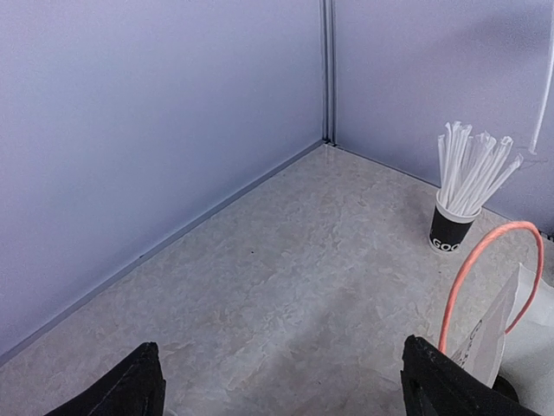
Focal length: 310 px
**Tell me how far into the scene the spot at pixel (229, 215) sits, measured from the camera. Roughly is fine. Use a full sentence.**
Along the camera's viewing axis, the spot at pixel (229, 215) is 26 inches out.

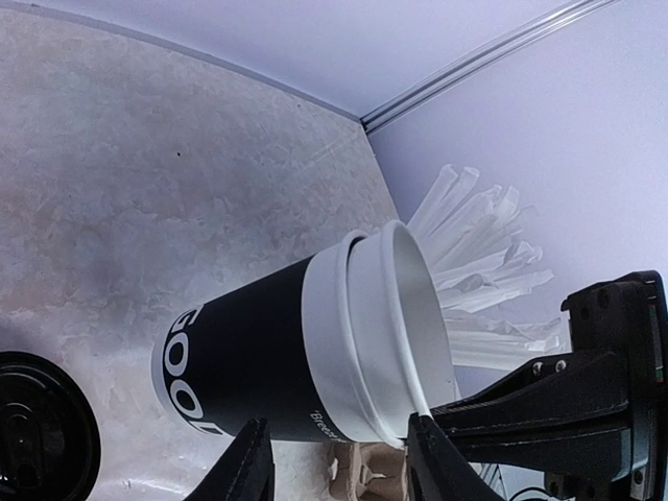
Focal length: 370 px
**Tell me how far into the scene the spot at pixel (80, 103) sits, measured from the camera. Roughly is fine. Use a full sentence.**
Along the camera's viewing axis, the spot at pixel (80, 103) is 10 inches out.

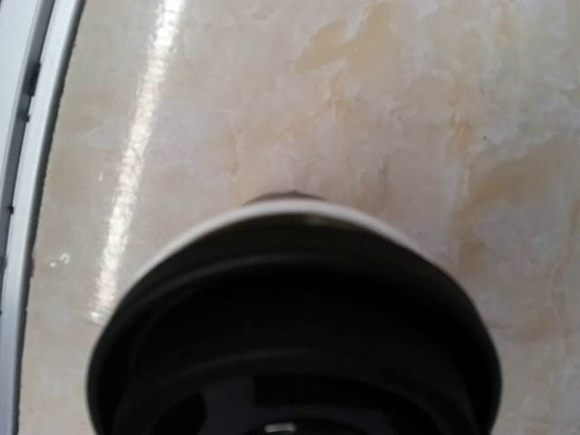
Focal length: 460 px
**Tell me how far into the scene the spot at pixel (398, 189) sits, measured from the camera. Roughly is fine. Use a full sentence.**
Along the camera's viewing axis, the spot at pixel (398, 189) is 8 inches out.

